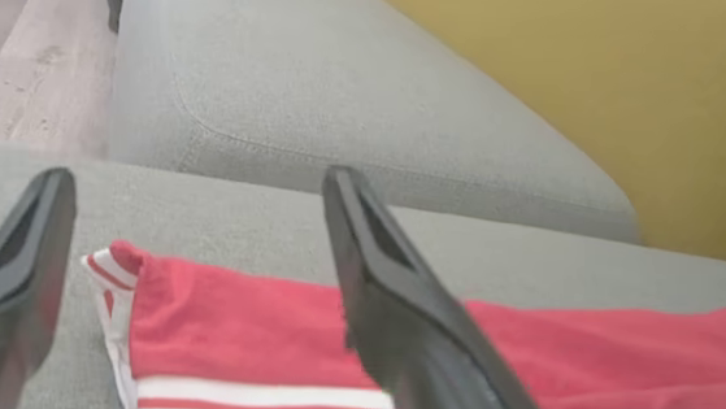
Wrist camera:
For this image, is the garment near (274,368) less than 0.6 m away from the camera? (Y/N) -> Y
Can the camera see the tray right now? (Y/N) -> N
